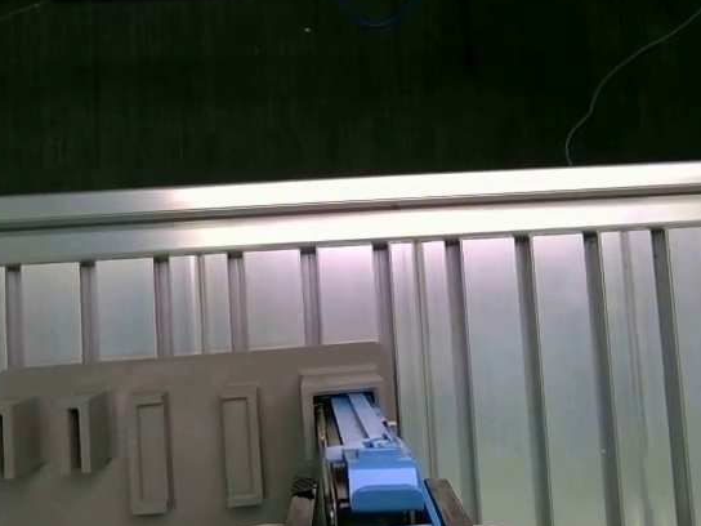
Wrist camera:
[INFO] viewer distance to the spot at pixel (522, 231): 28.8 centimeters
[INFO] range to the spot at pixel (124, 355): 26.6 centimeters
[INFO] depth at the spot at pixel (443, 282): 28.3 centimeters
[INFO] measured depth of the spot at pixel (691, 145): 117.7 centimeters
